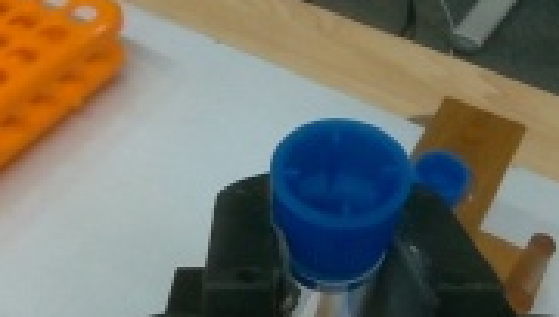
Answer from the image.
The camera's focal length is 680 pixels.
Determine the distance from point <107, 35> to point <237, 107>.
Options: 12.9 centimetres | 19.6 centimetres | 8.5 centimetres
8.5 centimetres
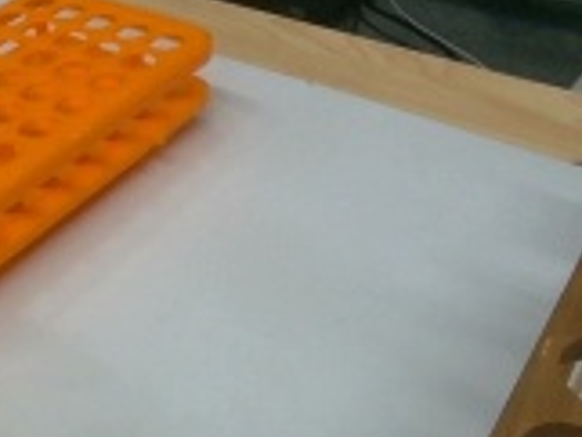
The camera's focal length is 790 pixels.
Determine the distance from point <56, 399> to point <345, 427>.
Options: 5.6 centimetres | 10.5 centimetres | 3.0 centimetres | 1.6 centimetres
10.5 centimetres
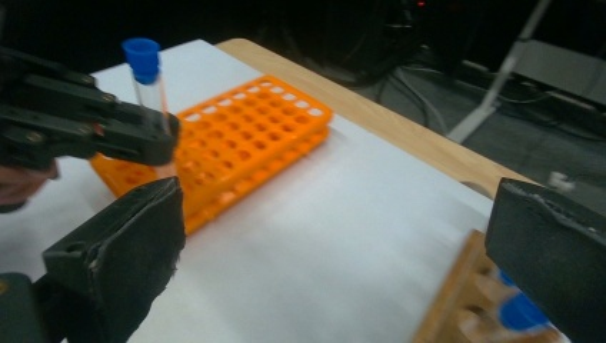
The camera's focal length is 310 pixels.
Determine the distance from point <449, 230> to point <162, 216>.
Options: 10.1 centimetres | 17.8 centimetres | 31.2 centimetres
31.2 centimetres
